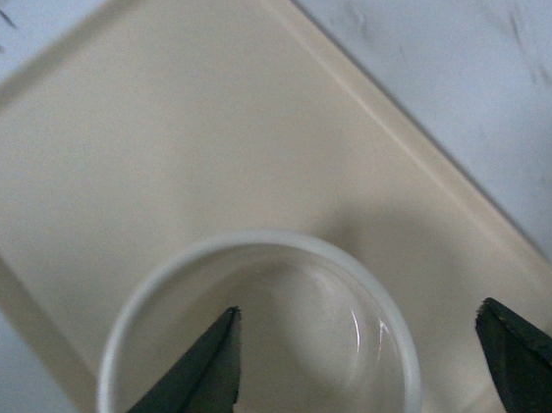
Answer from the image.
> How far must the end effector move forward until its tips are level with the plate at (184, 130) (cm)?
14.7 cm from the fingertips.
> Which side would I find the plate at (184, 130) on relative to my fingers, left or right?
Left, I think.
